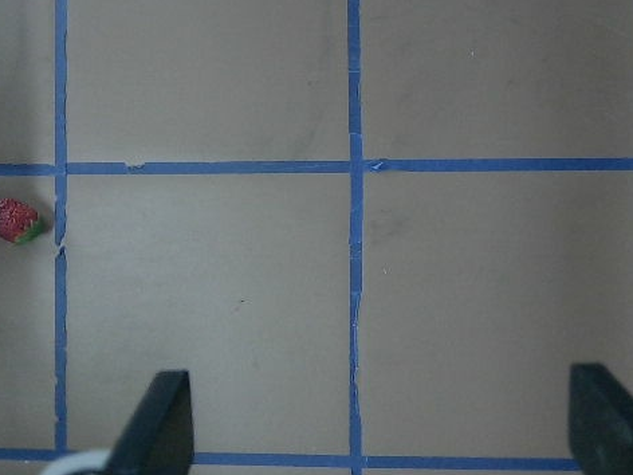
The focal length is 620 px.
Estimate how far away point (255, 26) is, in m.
0.508
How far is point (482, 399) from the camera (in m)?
0.498
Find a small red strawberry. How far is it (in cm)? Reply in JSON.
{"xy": [19, 222], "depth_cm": 48.9}
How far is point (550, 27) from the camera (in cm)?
49.6
